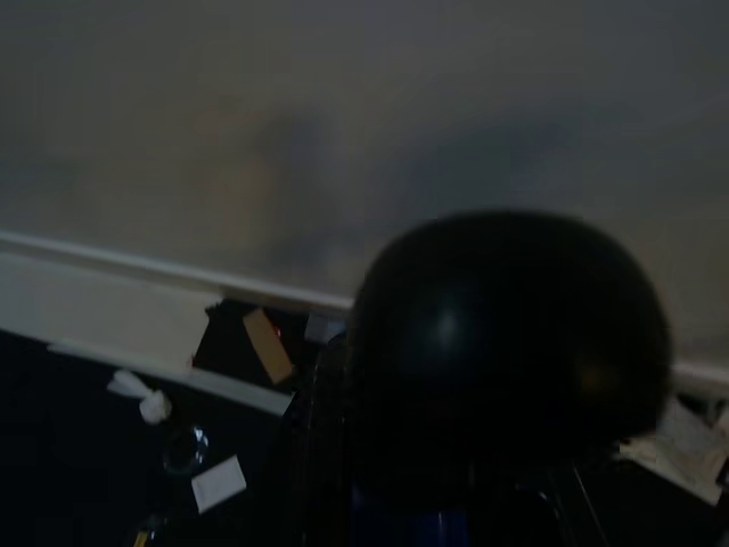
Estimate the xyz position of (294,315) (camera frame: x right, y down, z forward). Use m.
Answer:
(-0.123, 0.070, 0.767)

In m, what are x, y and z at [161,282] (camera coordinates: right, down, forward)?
(-0.362, 0.017, 0.809)

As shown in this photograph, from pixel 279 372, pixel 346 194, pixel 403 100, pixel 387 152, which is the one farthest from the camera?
pixel 279 372

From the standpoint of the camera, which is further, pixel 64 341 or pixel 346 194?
pixel 64 341

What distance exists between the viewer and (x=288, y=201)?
0.47m

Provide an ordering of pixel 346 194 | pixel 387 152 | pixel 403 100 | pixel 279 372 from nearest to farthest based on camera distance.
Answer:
1. pixel 403 100
2. pixel 387 152
3. pixel 346 194
4. pixel 279 372

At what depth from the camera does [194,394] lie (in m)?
0.73

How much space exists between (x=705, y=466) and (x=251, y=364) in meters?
0.65

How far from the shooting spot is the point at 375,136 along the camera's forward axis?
0.35 meters

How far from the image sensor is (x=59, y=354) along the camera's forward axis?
2.601 feet

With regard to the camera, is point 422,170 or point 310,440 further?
point 422,170

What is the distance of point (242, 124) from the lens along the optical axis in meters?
0.38

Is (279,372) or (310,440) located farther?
(279,372)

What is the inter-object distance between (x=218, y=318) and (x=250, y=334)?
0.224ft

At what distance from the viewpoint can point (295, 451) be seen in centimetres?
7.0

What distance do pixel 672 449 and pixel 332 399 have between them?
69.7cm

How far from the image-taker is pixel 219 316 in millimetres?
786

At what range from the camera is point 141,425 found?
72.4 centimetres

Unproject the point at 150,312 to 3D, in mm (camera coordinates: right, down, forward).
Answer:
(-379, 70, 807)

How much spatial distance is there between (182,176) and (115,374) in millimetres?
450

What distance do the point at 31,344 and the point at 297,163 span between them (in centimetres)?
69.5

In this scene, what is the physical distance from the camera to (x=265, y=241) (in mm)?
572

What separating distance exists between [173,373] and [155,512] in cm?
20.1
